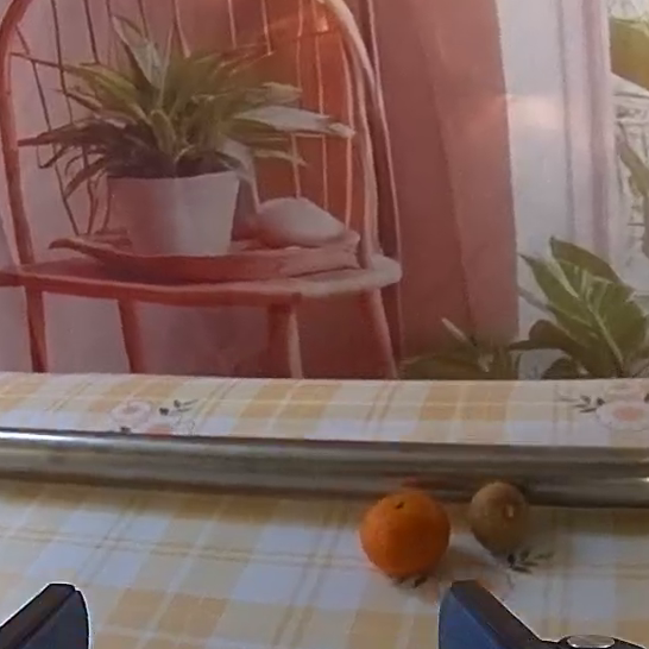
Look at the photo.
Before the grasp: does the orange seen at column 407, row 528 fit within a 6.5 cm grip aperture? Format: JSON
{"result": true}
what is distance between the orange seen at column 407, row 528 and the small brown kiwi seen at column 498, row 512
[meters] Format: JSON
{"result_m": 0.041}
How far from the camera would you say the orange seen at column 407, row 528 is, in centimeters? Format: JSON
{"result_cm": 36.2}
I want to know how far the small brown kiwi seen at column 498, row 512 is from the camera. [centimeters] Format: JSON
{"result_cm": 36.7}
